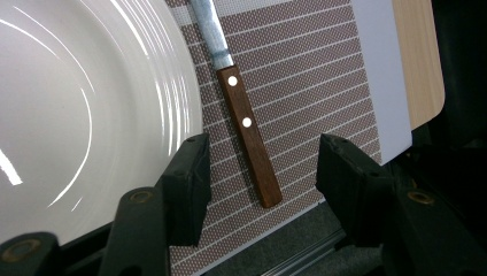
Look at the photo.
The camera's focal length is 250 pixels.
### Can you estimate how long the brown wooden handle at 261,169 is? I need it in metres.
0.097 metres

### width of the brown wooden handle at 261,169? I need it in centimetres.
1.3 centimetres

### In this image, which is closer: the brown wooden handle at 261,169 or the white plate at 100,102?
the white plate

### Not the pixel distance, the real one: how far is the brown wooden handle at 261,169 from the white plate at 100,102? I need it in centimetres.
10.2 centimetres

